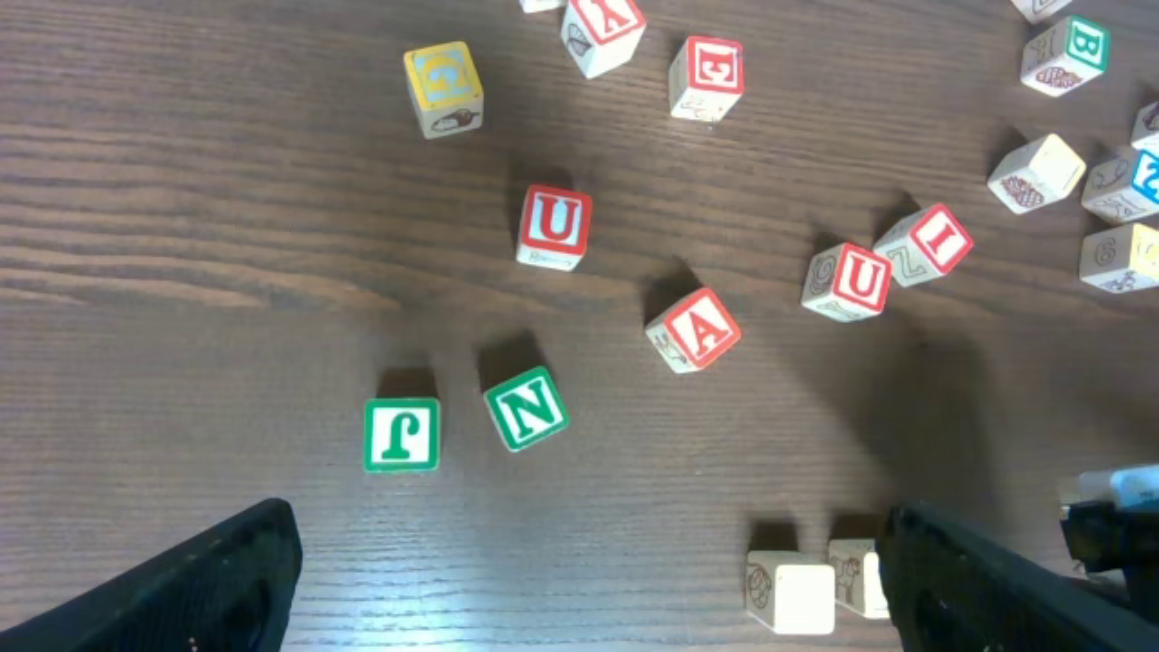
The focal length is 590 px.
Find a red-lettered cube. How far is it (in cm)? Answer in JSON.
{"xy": [694, 332], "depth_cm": 27.8}
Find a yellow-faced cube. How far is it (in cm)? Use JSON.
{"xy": [444, 84], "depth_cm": 27.0}
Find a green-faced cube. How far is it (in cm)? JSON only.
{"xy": [401, 417], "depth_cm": 24.6}
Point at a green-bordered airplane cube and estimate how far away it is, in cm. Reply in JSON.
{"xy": [1069, 53], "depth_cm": 35.2}
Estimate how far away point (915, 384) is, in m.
0.332
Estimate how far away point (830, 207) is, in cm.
33.7
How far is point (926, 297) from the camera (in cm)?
34.1
